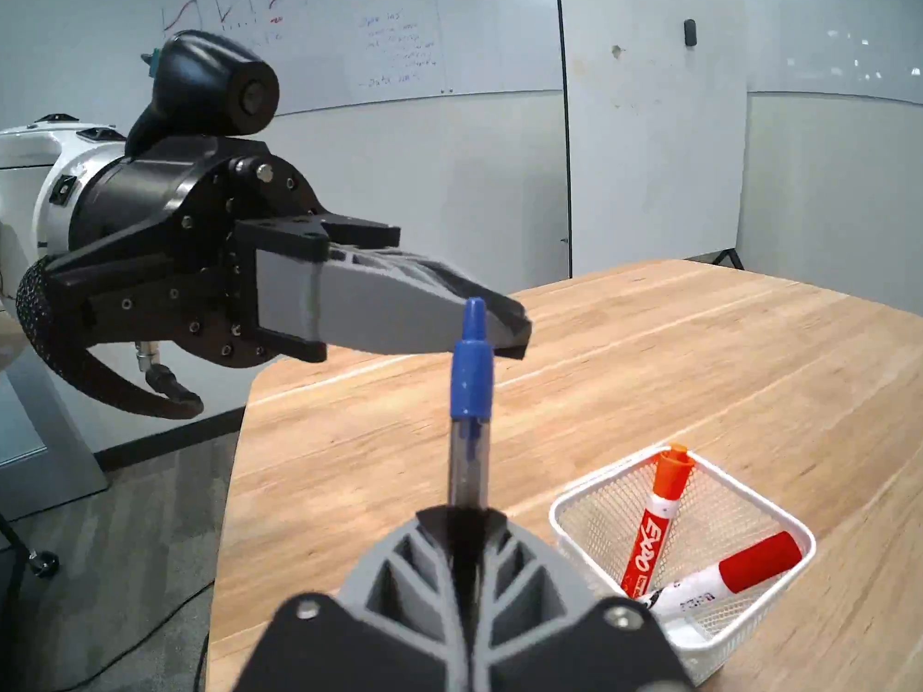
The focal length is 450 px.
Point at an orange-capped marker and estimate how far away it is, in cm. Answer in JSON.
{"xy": [661, 513], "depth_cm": 23.9}
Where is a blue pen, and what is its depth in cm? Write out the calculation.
Location: (470, 411)
Endpoints: (466, 507), (476, 297)
Apparent span = sqrt((476 - 466)^2 + (507 - 297)^2) = 210 px
Real span: about 5.3 cm
Distance from the camera = focal length * real span / apparent span = 450 * 5.3 / 210 = 11.4 cm
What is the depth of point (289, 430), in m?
0.52
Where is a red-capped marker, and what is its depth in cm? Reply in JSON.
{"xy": [741, 570], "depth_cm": 19.5}
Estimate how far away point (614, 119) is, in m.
1.89
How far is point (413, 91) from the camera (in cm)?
171.2
